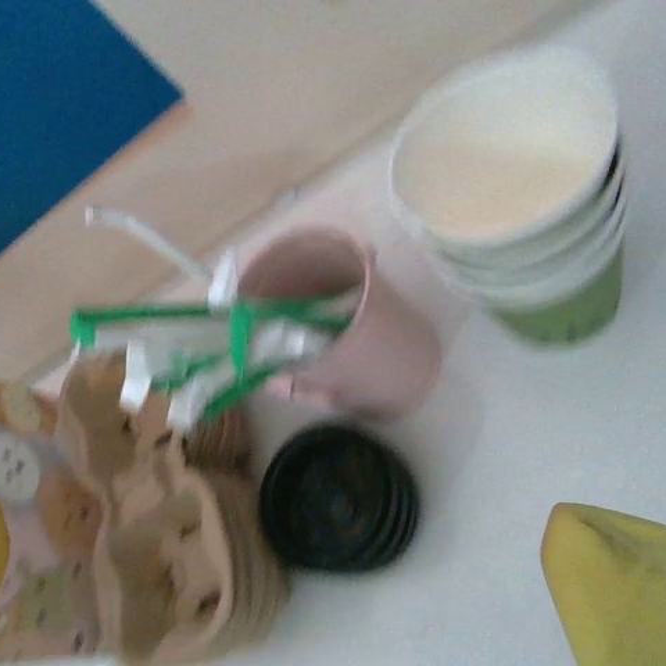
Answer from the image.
To make space for a caption beside the takeout coffee cup at <514, 194>, away from the black lid at <339, 497>, should the image be padded on the right or left edge? -> Right.
A robot ignoring depth compares the image sizes of the black lid at <339, 497> and the takeout coffee cup at <514, 194>. Would it overestimate or underestimate the true size of the takeout coffee cup at <514, 194> relative to the black lid at <339, 497>? -> Overestimate.
After rotating the image a quarter turn to the right, would the takeout coffee cup at <514, 194> sit below or above the black lid at <339, 497>? -> Below.
